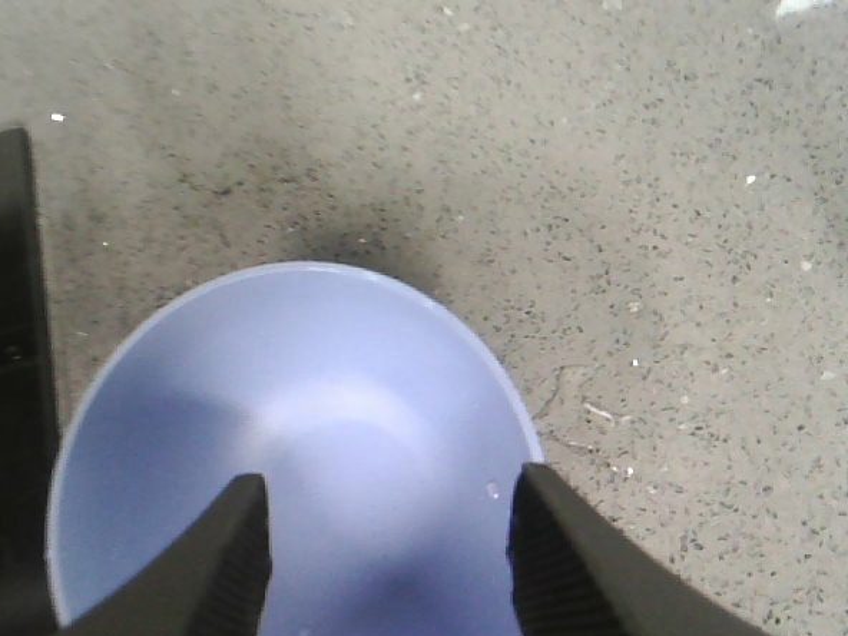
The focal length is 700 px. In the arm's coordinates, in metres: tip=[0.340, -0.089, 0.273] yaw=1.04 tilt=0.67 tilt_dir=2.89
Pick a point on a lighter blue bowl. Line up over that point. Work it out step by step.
Lighter blue bowl: at (324, 378)
Where the gripper would land: (480, 522)
Offset right in the image ≈ -0.060 m
Offset up in the image ≈ 0.056 m
Image right, in the arm's axes = (cos(yaw), sin(yaw)) = (cos(1.04), sin(1.04)) = (0.506, 0.862)
Image up, in the arm's axes = (-sin(yaw), cos(yaw)) = (-0.862, 0.506)
Move = offset right · image right + offset up · image up = -0.060 · (0.506, 0.862) + 0.056 · (-0.862, 0.506) = (-0.079, -0.023) m
New position = tip + move = (0.340, -0.089) + (-0.079, -0.023) = (0.261, -0.112) m
Length of the move = √((-0.079)² + (-0.023)²) = 0.082 m
Lined up already (within 0.02 m)? 0.082 ≥ 0.02, so no
